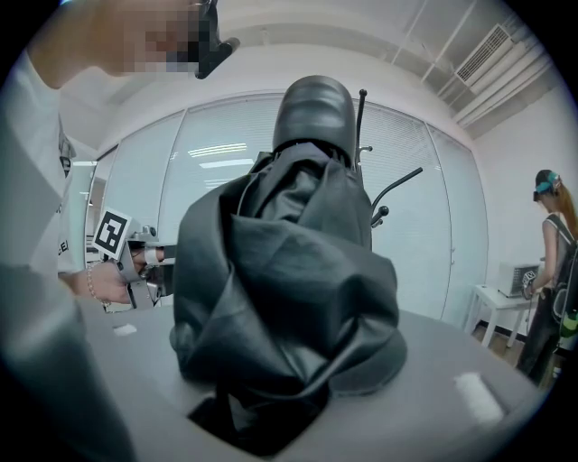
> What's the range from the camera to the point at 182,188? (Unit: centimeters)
About 87.6 cm from the camera.
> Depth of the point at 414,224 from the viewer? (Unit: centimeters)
The point at 414,224 sits about 71.0 cm away.
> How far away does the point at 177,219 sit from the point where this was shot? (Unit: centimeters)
The point at 177,219 sits about 85.7 cm away.
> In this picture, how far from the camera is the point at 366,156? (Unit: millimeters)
The camera is 783 mm from the point at 366,156.
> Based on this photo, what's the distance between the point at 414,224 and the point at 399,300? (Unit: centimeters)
About 50.1 cm apart.
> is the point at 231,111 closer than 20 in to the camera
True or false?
false
